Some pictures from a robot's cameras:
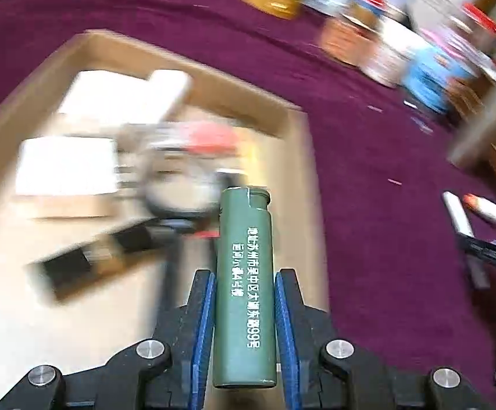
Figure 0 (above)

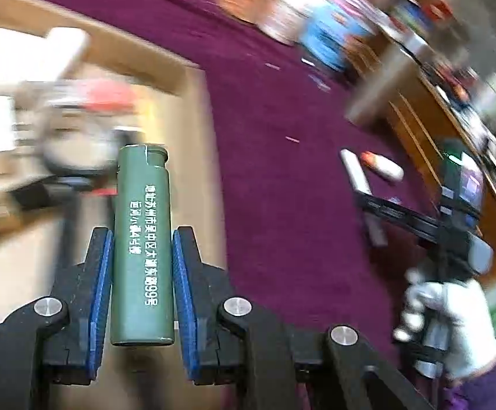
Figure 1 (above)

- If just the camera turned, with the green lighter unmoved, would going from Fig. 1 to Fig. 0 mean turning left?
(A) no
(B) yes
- (B)
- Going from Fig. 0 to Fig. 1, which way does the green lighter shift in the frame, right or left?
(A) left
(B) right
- (A)
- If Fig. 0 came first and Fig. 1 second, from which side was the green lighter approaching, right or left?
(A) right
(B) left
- (A)
